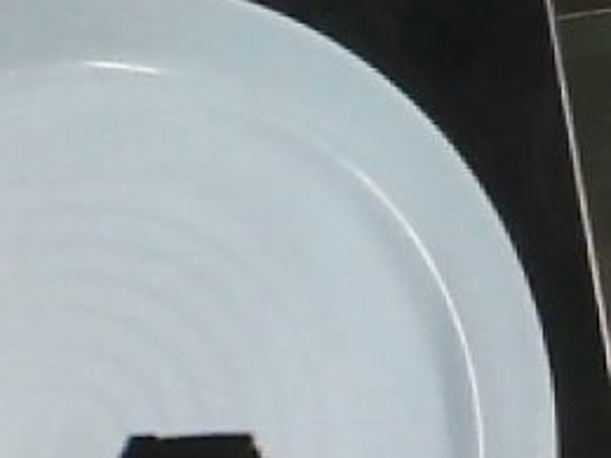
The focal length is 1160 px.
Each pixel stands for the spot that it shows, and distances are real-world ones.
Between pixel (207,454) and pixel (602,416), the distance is 11.6 centimeters.
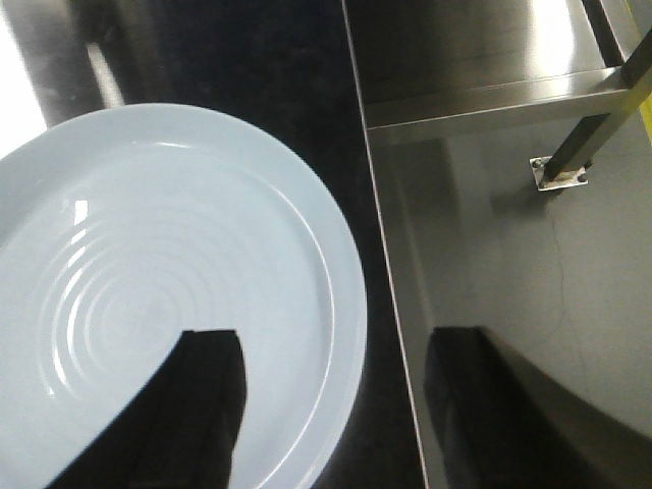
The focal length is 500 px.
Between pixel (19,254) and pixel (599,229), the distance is 108.0 centimeters.
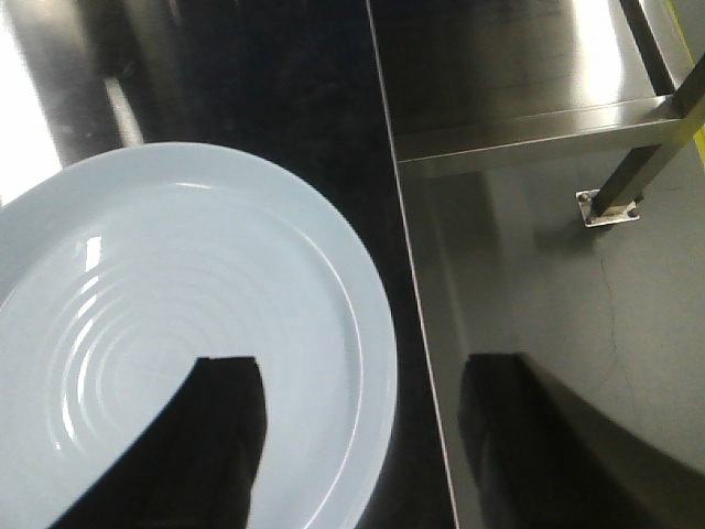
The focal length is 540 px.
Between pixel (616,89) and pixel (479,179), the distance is 45.4 centimeters.
